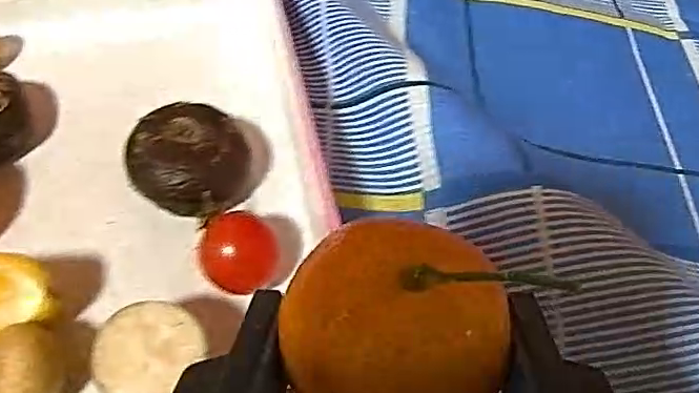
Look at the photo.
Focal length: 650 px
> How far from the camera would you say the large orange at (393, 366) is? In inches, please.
3.7 inches
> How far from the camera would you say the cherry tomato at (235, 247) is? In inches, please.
7.3 inches
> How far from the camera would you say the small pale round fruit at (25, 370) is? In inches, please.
5.8 inches
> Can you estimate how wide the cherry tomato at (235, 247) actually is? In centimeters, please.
2.4 centimeters
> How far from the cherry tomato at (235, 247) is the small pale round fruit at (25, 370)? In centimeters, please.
7.3 centimeters
